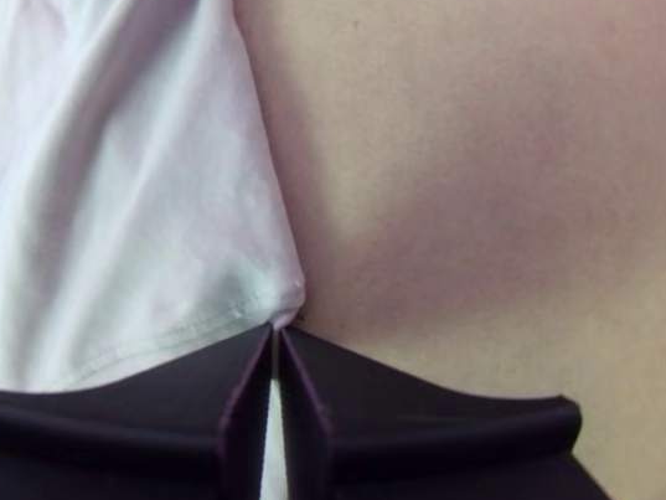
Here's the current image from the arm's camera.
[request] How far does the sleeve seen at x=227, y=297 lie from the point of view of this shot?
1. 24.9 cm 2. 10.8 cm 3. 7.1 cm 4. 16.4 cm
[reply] 2
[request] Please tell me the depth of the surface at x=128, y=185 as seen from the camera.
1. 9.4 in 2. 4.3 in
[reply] 2
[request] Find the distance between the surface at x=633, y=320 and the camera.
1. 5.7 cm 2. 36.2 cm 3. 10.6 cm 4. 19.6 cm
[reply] 3
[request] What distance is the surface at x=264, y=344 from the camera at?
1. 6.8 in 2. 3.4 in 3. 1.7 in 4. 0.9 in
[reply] 2
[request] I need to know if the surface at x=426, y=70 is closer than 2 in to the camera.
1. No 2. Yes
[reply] 1
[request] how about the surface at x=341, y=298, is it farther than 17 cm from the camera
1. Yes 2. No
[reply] 2
